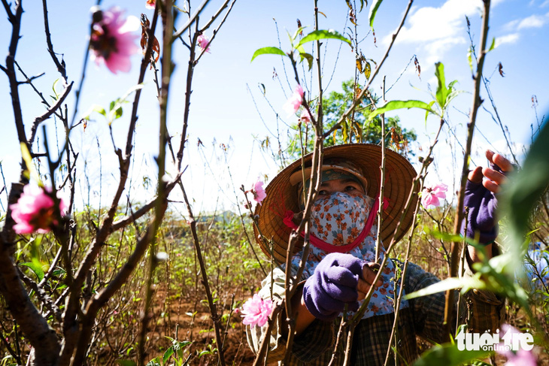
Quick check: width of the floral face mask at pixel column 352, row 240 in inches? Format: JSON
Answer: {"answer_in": 9}
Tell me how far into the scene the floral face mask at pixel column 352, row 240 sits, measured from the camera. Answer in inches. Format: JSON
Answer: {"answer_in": 40}
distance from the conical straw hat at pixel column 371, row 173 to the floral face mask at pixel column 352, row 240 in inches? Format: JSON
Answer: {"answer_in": 11}
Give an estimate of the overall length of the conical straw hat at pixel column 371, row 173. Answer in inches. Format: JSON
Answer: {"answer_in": 16}
